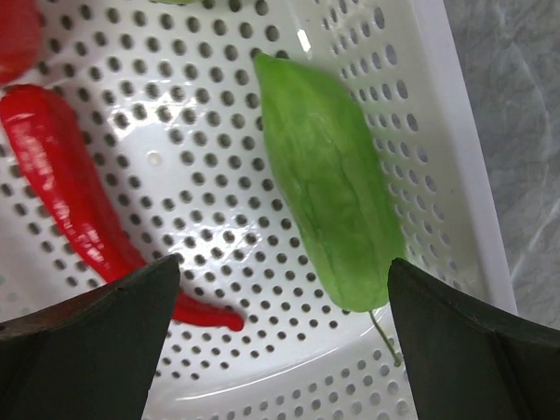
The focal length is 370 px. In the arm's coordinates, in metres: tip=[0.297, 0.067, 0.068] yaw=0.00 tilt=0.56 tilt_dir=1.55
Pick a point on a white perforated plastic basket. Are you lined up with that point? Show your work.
White perforated plastic basket: at (157, 78)
Spot straight below the gripper: (284, 223)
Gap right in the image ≈ -0.061 m
Gap up in the image ≈ 0.075 m
Image right, in the arm's axes = (cos(yaw), sin(yaw)) = (cos(0.00), sin(0.00)) = (1.000, 0.000)
Image up, in the arm's axes = (-sin(yaw), cos(yaw)) = (0.000, 1.000)
Move = gap right × image right + gap up × image up = -0.061 × (1.000, 0.000) + 0.075 × (0.000, 1.000) = (-0.061, 0.075) m
Target = tip + move = (0.297, 0.067) + (-0.061, 0.075) = (0.236, 0.142) m
Length of the move = √((-0.061)² + 0.075²) = 0.097 m
Lined up (within 0.02 m)? 0.097 ≥ 0.02, so no
